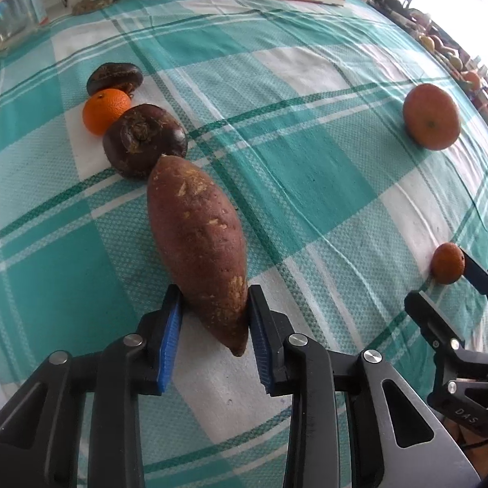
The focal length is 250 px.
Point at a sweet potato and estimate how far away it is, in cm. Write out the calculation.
Position in the image: (194, 220)
Opposite edges: (167, 268), (244, 239)
Apparent span = √((244 − 167)² + (268 − 239)²) = 82 px
Actual span ≈ 3.5 cm
Depth = focal length × actual span / apparent span = 250 × 3.5 / 82 = 10.7 cm
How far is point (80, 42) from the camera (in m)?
0.199
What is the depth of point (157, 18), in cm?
21.8
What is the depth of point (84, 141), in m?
0.154
